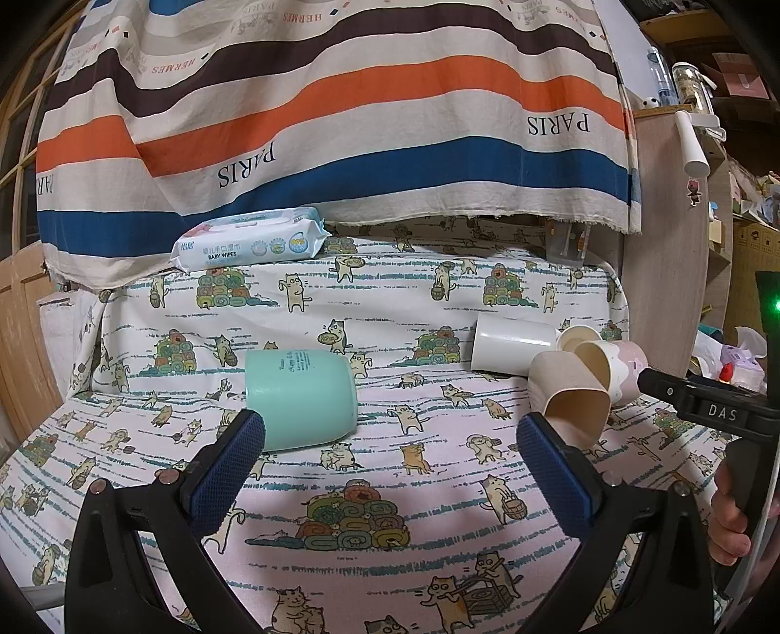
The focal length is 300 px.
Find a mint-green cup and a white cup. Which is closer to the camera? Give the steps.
Mint-green cup: pixel (304, 397), depth: about 22.3 cm
White cup: pixel (507, 346), depth: about 36.9 cm
Depths: 22.3 < 36.9
Answer: mint-green cup
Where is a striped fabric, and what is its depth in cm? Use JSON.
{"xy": [185, 113], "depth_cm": 27.7}
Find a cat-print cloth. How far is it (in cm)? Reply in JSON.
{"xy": [420, 523], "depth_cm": 17.8}
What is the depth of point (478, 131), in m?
0.330
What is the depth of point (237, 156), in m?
0.378
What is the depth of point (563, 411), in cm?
27.3
